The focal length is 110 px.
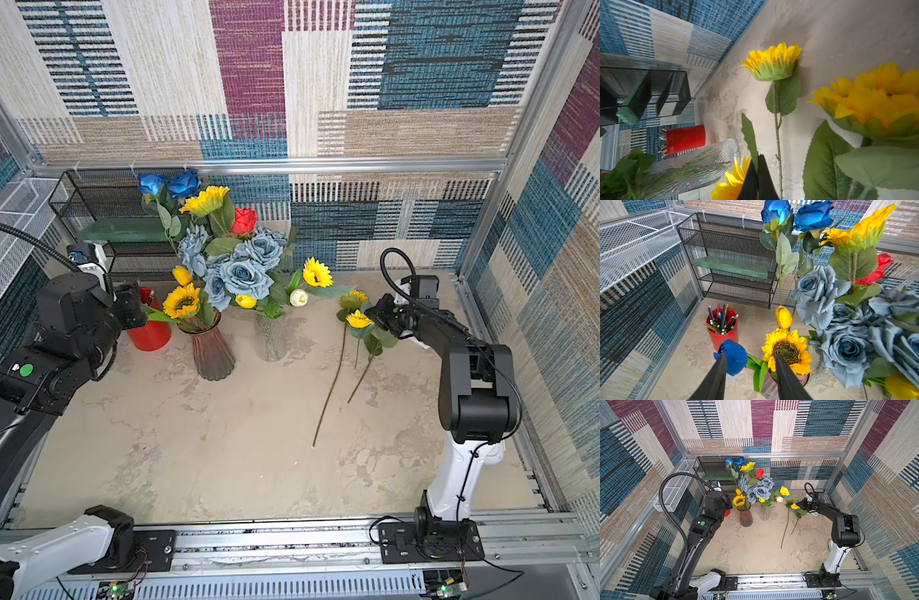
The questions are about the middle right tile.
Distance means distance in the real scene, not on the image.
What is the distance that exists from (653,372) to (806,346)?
1.800 ft

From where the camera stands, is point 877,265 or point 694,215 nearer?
point 877,265

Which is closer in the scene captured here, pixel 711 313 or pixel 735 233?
pixel 711 313

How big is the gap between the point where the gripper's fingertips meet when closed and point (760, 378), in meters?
0.098

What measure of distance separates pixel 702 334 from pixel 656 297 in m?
0.220

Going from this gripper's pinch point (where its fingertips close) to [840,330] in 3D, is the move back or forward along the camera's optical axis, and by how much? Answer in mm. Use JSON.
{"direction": "forward", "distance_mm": 84}

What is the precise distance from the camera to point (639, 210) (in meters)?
0.312

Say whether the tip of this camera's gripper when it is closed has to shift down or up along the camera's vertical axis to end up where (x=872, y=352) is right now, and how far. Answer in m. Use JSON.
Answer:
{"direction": "down", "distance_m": 0.022}

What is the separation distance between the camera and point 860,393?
0.399m

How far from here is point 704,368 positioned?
0.417 metres

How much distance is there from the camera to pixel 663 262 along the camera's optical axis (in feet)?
1.366

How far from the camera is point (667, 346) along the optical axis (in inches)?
19.56

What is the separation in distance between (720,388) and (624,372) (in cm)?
47.8

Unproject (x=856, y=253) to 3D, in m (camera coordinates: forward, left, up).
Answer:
(0.176, -0.163, 0.064)

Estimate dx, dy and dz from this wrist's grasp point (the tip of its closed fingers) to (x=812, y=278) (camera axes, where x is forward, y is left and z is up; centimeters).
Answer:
(9.7, -10.0, 8.1)

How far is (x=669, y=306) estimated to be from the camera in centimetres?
47.6

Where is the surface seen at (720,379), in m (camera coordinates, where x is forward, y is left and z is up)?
(0.076, 0.023, -0.053)

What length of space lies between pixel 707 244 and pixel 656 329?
0.363 metres

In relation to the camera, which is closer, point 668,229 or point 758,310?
point 668,229

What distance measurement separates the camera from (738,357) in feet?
0.424

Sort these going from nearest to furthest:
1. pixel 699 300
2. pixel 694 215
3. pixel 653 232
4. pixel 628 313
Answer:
pixel 653 232 < pixel 628 313 < pixel 694 215 < pixel 699 300

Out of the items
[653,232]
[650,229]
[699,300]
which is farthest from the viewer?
[699,300]

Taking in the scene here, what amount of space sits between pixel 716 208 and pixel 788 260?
354 mm

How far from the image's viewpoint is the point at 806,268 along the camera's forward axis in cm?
22.6

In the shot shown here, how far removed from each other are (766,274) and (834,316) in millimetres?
227

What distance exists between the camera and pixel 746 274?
0.373 metres

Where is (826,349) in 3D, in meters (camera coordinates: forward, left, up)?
(0.184, -0.118, -0.081)
